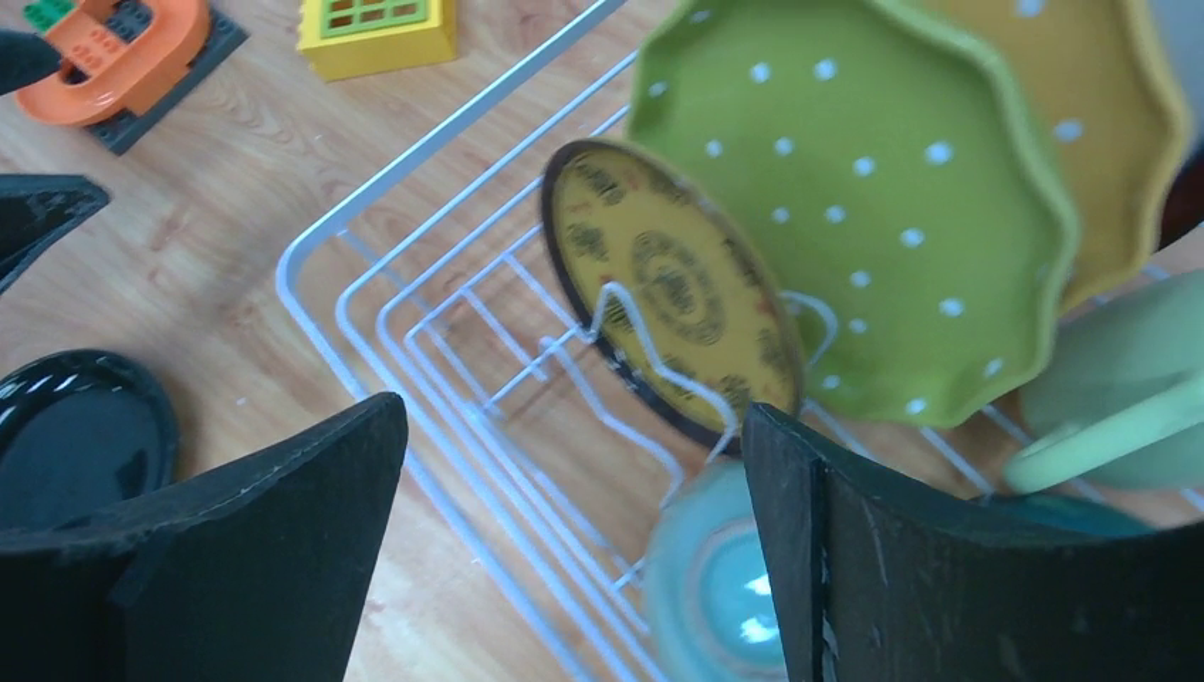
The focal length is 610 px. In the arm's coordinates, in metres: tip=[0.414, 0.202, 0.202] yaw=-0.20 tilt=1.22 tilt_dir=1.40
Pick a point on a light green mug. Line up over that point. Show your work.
Light green mug: at (1122, 384)
Going straight down, the gripper lands at: (618, 489)
Offset right in the picture ~ 0.192 m
Offset up in the picture ~ 0.025 m
Picture right, in the arm's axes = (cos(yaw), sin(yaw)) = (cos(-0.20), sin(-0.20)) = (0.980, -0.199)
Picture up, in the arm's axes = (-sin(yaw), cos(yaw)) = (0.199, 0.980)
Move = offset right * picture right + offset up * picture up = 0.192 * (0.980, -0.199) + 0.025 * (0.199, 0.980) = (0.193, -0.014) m
New position = tip + move = (0.414, 0.202) + (0.193, -0.014) = (0.607, 0.188) m
Length of the move = sqrt(0.193**2 + (-0.014)**2) = 0.194 m
Already lined up (within 0.02 m)? 0.194 >= 0.02, so no
